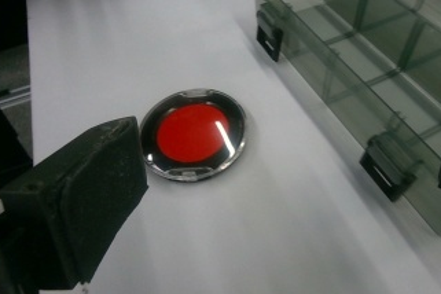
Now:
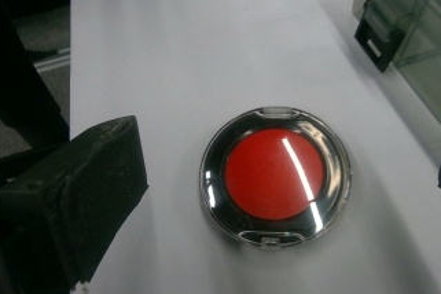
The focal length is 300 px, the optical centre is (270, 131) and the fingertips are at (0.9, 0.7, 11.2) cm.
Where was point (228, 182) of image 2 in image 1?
[159, 142]
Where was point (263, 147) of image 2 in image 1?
[185, 117]
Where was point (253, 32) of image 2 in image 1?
[182, 42]
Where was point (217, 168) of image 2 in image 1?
[150, 134]
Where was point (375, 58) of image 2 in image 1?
[270, 52]
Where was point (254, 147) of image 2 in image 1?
[179, 118]
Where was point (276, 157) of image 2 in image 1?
[195, 123]
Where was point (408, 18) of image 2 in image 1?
[283, 20]
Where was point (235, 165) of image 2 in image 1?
[164, 131]
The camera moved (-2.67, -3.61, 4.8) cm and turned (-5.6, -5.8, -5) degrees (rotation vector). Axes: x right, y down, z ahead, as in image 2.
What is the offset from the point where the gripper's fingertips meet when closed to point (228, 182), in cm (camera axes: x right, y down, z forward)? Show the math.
Match in image 1: (159, 142)
Lens distortion: small
Without the rotation = (159, 142) rotated by (5.6, 5.8, 5) degrees = (193, 105)
Parallax in y = 105 − 182 = -77 px
Pixels from centre = 105 − 131 = -26 px
Depth = (focal length × move down − pixels from centre × move ahead) ÷ parallax = (300 × (-3.61) − (-26) × 4.8) ÷ (-77) = (-1083 − (-124.8)) ÷ (-77) = -958.2 ÷ (-77) = 12.4 cm
Right of the camera = (x − centre x) × depth ÷ focal length = (228 − 270) × 12.4 ÷ 300 = -1.7 cm
Down from the camera = (y − centre y) × depth ÷ focal length = (182 − 131) × 12.4 ÷ 300 = 2.1 cm
Offset = (right, down, depth) − fingertips = (-1.7, 2.1, 12.4) − (0.9, 0.7, 11.2) = (-2.6, 1.4, 1.2) cm
If I closed now, would that point be between the fingertips? maybe
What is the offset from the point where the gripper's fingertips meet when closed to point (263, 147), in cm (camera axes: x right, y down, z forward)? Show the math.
Match in image 1: (185, 117)
Lens distortion: small
Without the rotation = (185, 117) rotated by (5.6, 5.8, 5) degrees = (219, 82)
Parallax in y = 82 − 147 = -65 px
Pixels from centre = 82 − 131 = -49 px
Depth = (focal length × move down − pixels from centre × move ahead) ÷ parallax = (300 × (-3.61) − (-49) × 4.8) ÷ (-65) = (-1083 − (-235.2)) ÷ (-65) = -847.8 ÷ (-65) = 13.0 cm
Right of the camera = (x − centre x) × depth ÷ focal length = (263 − 270) × 13.0 ÷ 300 = -0.3 cm
Down from the camera = (y − centre y) × depth ÷ focal length = (147 − 131) × 13.0 ÷ 300 = 0.7 cm
Offset = (right, down, depth) − fingertips = (-0.3, 0.7, 13.0) − (0.9, 0.7, 11.2) = (-1.2, 0.0, 1.8) cm
If I closed now, would that point be between the fingertips? no
